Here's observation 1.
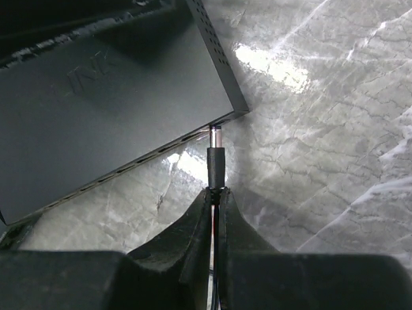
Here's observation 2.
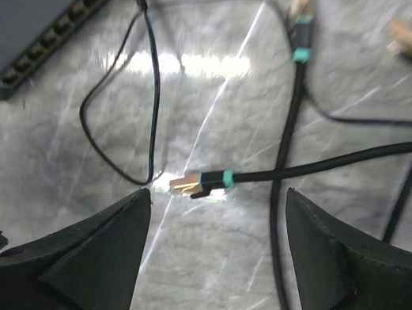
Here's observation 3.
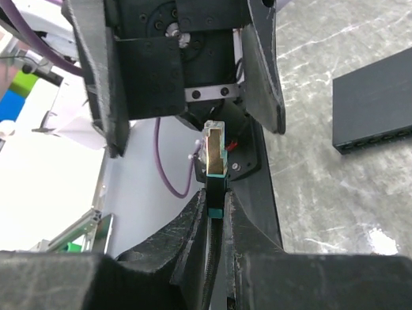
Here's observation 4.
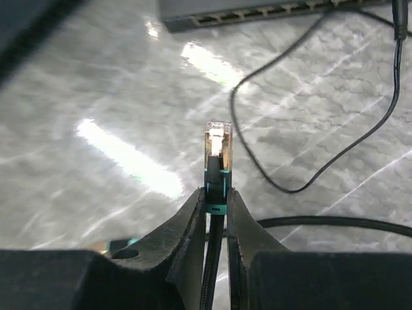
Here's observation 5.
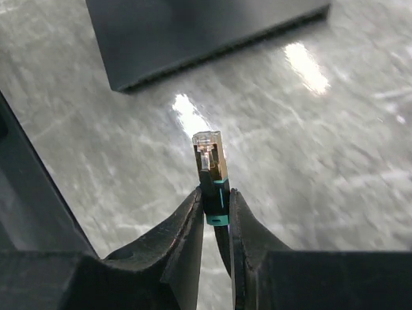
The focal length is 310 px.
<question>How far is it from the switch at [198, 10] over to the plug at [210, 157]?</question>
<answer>Around 118 millimetres</answer>
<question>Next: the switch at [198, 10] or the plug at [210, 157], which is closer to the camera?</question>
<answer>The plug</answer>
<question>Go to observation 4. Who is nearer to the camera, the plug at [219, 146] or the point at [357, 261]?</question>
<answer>The point at [357, 261]</answer>
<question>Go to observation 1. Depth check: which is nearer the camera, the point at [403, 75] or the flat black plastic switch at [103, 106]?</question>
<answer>The point at [403, 75]</answer>
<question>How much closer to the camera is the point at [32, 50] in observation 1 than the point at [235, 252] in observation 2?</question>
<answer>112 millimetres</answer>
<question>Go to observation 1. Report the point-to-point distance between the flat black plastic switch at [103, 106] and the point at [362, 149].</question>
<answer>Around 124 millimetres</answer>
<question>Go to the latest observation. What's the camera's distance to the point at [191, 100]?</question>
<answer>Around 238 millimetres</answer>
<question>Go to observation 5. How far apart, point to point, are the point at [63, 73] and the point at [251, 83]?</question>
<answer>Around 161 millimetres</answer>
